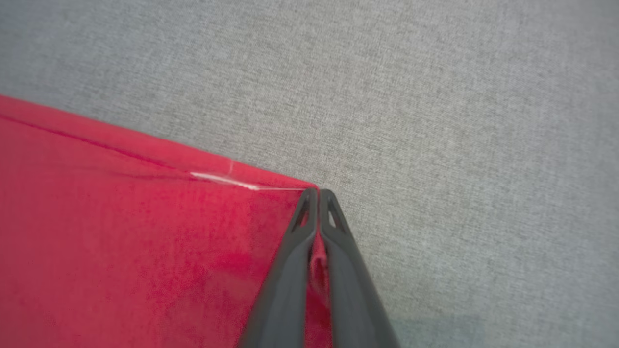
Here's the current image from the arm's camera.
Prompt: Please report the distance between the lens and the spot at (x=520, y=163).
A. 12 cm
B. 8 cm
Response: A.

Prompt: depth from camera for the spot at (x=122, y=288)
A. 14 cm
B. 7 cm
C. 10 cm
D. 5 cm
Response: C.

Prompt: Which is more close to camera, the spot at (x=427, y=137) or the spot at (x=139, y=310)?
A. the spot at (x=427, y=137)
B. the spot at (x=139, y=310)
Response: B.

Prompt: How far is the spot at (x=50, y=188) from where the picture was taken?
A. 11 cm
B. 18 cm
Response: A.

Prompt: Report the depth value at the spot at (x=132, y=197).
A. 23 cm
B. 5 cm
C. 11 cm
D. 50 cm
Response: C.

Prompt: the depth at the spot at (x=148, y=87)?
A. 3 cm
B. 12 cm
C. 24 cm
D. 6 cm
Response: B.

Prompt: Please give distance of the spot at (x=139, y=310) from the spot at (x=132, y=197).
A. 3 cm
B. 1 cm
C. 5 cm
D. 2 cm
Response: C.

